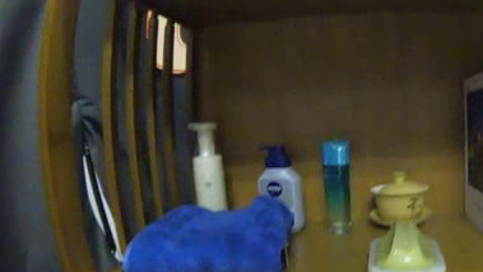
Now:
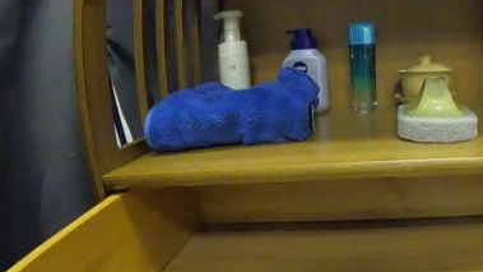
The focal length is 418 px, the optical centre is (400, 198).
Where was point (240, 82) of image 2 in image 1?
[216, 202]
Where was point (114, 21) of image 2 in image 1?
[95, 95]
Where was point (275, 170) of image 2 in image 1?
out of view
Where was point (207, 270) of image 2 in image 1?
out of view
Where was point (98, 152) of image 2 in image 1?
out of view
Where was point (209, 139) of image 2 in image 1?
out of view
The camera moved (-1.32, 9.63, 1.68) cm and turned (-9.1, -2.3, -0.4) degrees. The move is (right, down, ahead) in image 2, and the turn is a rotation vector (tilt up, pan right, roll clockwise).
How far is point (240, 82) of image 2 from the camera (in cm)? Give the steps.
In image 1: (216, 202)
Lens distortion: too large to triangulate
Depth by eye ≈ 54.8 cm
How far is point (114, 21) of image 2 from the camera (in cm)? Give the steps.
In image 1: (95, 95)
Lens distortion: too large to triangulate
Depth by eye ≈ 89.0 cm
